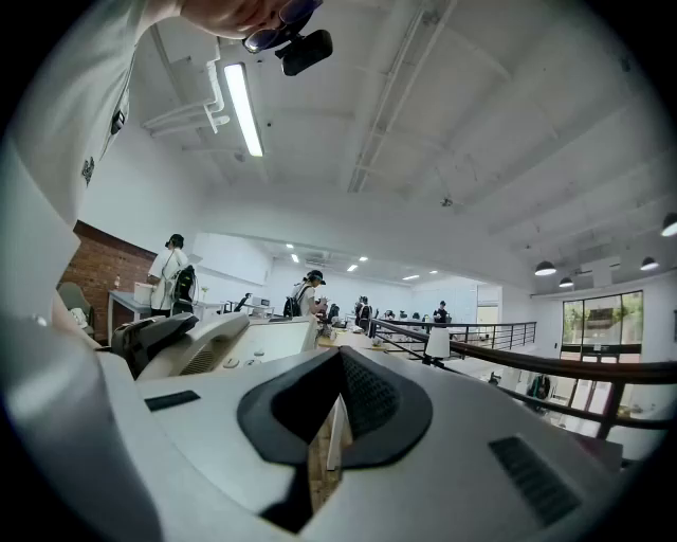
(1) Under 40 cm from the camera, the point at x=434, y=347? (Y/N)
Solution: N
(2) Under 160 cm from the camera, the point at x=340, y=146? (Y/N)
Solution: N
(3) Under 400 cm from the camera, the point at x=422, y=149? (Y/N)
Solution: Y
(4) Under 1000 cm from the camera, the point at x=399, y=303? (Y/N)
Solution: Y
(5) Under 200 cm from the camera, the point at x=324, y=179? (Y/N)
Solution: N
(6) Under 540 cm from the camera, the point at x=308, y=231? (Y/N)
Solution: Y
